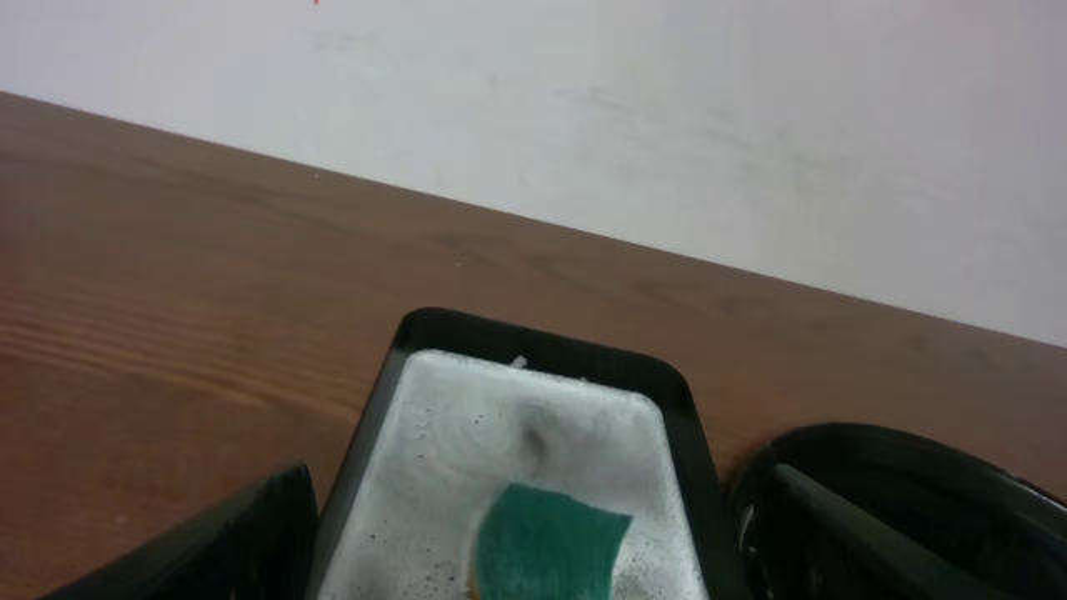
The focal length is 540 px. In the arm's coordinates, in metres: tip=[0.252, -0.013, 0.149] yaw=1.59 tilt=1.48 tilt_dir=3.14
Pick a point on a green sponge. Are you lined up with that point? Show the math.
Green sponge: at (551, 539)
Going straight down, the gripper lands: below the picture
Error right in the picture ≈ 0.041 m
Error up in the picture ≈ 0.083 m
Picture right, in the arm's axes = (cos(yaw), sin(yaw)) = (cos(1.59), sin(1.59)) = (-0.019, 1.000)
Picture up, in the arm's axes = (-sin(yaw), cos(yaw)) = (-1.000, -0.019)
Move = error right · picture right + error up · picture up = 0.041 · (-0.019, 1.000) + 0.083 · (-1.000, -0.019) = (-0.084, 0.039) m
Target = tip + move = (0.252, -0.013) + (-0.084, 0.039) = (0.168, 0.026) m
Length of the move = √((-0.084)² + 0.039²) = 0.093 m
Lined up (within 0.02 m)? 0.093 ≥ 0.02, so no
